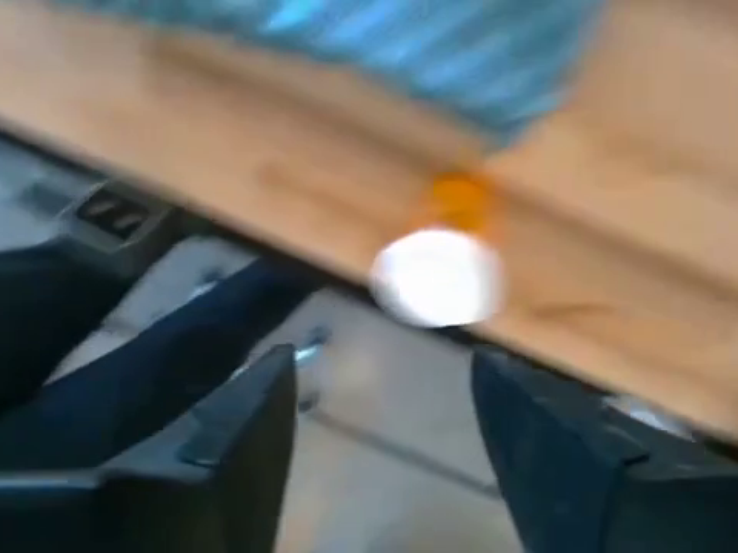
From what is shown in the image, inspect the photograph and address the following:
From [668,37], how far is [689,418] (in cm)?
22.9

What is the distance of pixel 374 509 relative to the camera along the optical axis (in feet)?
8.04

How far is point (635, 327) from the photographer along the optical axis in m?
0.28

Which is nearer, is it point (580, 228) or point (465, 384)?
point (580, 228)

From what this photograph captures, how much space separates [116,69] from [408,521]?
2.56 m

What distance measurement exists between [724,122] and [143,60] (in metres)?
0.27

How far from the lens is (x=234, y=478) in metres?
0.06

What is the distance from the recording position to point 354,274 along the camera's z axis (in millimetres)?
308

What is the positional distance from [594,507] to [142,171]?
11.95 inches

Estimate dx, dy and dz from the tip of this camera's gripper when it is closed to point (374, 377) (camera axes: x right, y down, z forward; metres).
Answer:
(0.012, 0.347, 1.717)

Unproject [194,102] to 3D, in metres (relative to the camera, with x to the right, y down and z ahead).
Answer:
(-0.093, -0.093, 0.261)

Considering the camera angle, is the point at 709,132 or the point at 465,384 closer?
the point at 709,132

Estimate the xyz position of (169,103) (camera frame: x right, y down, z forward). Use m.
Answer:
(-0.108, -0.094, 0.265)

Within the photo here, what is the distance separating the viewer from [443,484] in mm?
2163

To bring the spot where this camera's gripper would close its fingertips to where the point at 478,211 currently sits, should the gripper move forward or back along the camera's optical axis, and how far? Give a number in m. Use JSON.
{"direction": "forward", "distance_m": 0.144}

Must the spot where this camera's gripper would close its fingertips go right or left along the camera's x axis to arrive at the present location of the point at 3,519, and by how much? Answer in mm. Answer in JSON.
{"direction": "left", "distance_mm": 32}

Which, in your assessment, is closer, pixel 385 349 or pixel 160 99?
pixel 160 99

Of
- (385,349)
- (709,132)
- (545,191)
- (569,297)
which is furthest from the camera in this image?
(385,349)

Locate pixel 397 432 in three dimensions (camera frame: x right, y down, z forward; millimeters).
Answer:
(111, 622, 2004)

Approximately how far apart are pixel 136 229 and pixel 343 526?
2744mm

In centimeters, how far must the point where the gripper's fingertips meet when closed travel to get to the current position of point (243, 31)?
15.4

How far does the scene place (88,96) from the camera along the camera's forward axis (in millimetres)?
275

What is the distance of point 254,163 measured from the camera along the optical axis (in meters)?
0.28

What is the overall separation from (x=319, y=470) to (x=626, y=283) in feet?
7.60

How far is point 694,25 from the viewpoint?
0.623 ft

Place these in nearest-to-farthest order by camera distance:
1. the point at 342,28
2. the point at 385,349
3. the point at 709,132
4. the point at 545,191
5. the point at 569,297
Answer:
1. the point at 342,28
2. the point at 709,132
3. the point at 545,191
4. the point at 569,297
5. the point at 385,349

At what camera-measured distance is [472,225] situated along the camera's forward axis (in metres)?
0.25
